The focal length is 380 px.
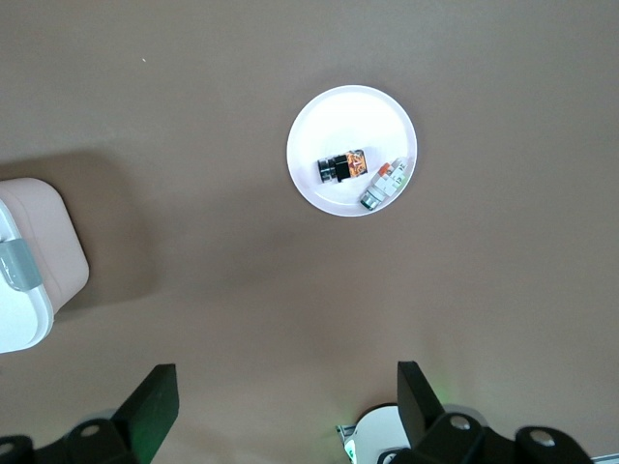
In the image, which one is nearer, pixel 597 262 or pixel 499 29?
pixel 499 29

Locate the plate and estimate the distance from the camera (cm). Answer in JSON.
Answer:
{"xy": [339, 117], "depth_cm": 53.2}

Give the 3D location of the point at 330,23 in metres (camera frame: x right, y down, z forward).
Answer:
(0.025, -0.282, 0.499)

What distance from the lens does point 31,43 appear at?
1.707ft

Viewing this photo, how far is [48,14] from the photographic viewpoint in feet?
1.67

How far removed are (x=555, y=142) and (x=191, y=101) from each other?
1.731ft

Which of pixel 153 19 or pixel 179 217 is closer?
pixel 153 19

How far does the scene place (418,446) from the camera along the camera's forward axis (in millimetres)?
93

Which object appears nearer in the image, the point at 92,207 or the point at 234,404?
the point at 92,207

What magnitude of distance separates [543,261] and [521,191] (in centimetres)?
12.4

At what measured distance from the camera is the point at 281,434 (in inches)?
28.54

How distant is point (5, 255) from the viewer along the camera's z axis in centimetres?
44.7

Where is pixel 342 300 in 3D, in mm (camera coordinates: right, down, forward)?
(52, 111, 627)

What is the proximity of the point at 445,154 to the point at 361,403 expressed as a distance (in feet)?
1.54

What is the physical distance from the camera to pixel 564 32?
0.49 meters

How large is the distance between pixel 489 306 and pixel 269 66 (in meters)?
0.51

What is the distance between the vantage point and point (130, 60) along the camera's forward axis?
1.714 ft

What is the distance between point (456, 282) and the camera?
23.99 inches
